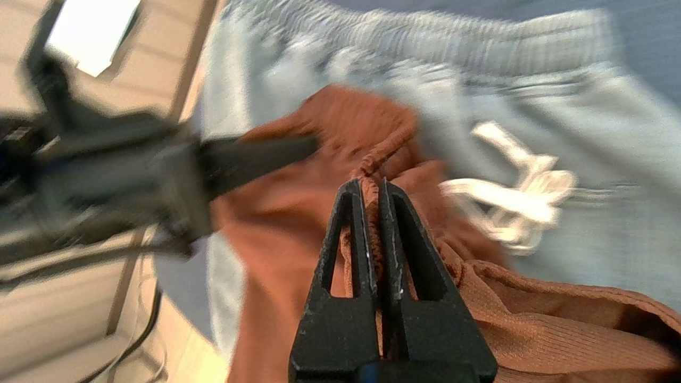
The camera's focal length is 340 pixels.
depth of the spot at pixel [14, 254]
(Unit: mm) About 184 millimetres
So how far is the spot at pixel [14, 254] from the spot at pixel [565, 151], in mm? About 323 millimetres
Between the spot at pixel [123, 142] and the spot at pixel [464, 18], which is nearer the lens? The spot at pixel [123, 142]
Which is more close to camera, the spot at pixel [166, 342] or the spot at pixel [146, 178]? The spot at pixel [146, 178]
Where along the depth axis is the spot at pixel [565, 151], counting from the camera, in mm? About 210 millimetres
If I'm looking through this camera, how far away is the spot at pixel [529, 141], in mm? About 221 millimetres
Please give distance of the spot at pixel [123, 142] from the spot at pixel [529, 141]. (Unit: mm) About 247 millimetres
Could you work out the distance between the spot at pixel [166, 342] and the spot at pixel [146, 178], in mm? About 1557 millimetres
